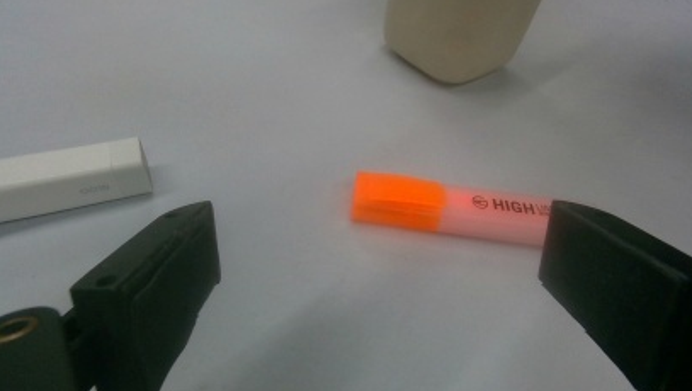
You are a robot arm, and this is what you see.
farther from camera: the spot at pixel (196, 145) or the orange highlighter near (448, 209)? the spot at pixel (196, 145)
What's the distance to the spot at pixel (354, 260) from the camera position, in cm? roughly 15.8 cm
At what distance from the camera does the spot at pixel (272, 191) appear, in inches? roughly 7.0 in
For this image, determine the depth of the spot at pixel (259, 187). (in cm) roughly 17.8 cm
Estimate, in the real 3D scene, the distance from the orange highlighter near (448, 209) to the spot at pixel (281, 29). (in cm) roughly 20.6 cm
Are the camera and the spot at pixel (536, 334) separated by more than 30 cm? no
